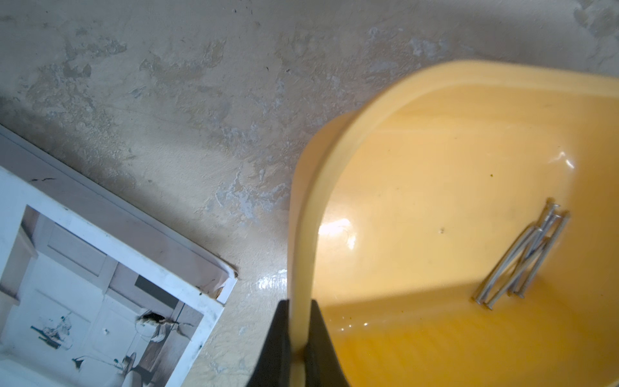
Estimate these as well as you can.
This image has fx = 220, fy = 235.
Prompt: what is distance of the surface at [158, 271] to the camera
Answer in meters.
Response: It's about 0.15 meters away.

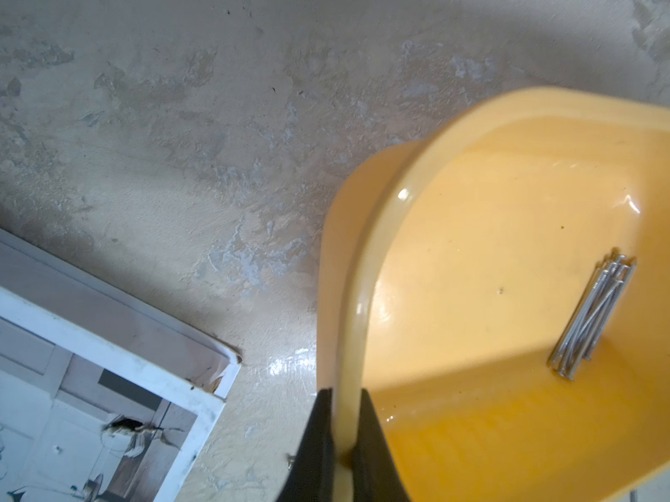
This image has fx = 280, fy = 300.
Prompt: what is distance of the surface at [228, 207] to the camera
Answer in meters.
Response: It's about 0.18 meters away.

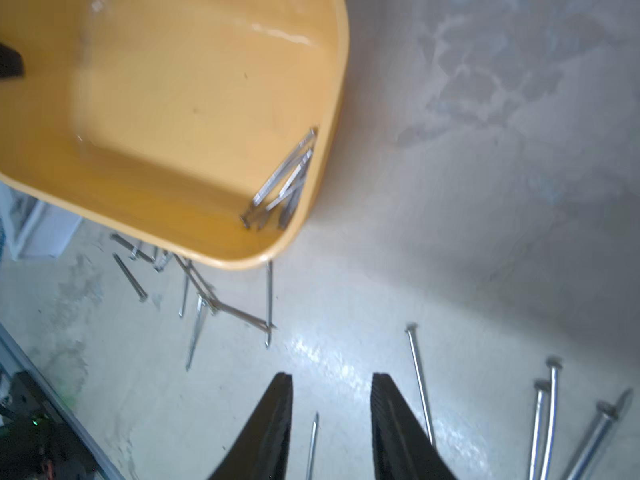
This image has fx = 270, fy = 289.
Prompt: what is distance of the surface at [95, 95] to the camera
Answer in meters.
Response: It's about 0.24 meters away.

